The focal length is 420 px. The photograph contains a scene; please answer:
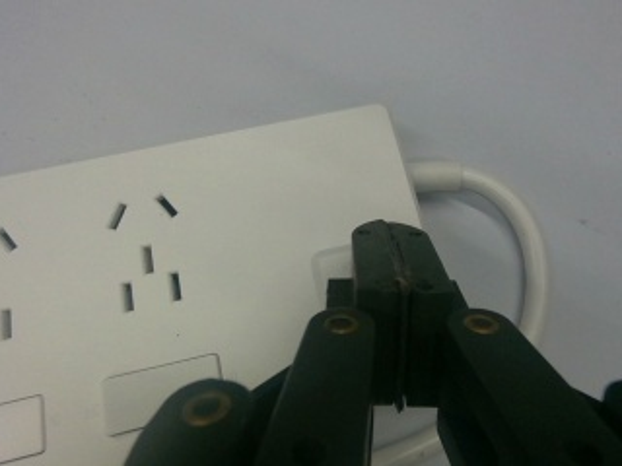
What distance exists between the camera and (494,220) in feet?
0.464

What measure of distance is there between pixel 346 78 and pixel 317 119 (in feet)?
0.139

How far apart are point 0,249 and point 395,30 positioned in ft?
0.499

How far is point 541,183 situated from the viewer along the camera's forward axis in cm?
14.4

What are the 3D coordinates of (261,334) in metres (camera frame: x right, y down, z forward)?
(-0.013, 0.027, 0.113)

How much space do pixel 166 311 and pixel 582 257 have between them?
13.3 centimetres

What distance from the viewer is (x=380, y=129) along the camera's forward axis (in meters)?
0.126

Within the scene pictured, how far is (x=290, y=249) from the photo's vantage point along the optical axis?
118mm

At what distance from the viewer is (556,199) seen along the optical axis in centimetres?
14.2

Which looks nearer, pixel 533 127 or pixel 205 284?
pixel 205 284

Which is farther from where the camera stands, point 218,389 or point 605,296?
point 605,296

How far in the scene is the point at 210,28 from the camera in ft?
0.558

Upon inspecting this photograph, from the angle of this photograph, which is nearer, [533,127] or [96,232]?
[96,232]

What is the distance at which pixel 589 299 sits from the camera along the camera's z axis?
13.2 cm

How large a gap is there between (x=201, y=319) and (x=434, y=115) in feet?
0.354

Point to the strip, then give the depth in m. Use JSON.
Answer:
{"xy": [150, 292], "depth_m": 0.118}

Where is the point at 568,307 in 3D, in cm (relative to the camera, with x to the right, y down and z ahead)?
(8.5, 2.5, 13.2)

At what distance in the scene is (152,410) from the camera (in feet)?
0.359
